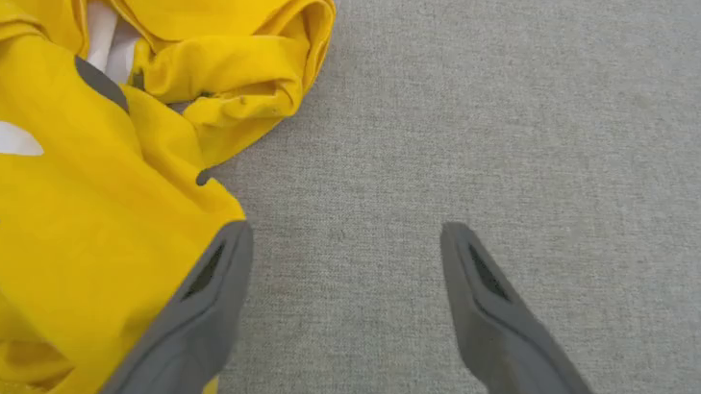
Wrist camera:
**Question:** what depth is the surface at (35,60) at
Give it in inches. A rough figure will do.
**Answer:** 5 inches

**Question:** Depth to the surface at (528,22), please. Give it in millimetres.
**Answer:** 253 millimetres

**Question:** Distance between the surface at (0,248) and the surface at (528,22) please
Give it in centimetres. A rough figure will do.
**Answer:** 25 centimetres

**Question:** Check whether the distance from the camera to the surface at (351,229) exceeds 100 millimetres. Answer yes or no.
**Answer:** yes

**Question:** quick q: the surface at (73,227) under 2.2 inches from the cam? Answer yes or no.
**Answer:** no

